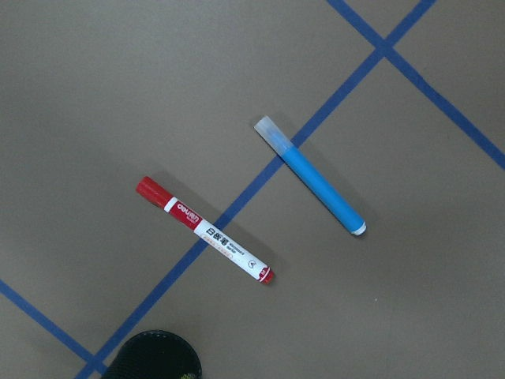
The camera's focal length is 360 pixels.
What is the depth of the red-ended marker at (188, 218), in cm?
31.6
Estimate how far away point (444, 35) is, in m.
0.304
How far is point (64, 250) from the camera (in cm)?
32.9
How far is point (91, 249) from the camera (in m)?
0.329
